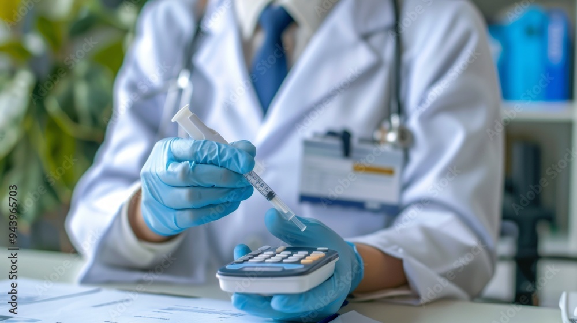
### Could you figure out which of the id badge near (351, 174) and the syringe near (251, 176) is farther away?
the id badge

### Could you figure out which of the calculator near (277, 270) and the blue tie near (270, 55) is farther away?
the blue tie

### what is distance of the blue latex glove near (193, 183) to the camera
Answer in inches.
roughly 26.2 inches

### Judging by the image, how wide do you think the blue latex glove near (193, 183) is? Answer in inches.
roughly 4.2 inches

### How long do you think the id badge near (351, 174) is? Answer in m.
roughly 0.107 meters

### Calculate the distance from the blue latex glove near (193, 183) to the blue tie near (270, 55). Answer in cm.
roughly 29.8 centimeters

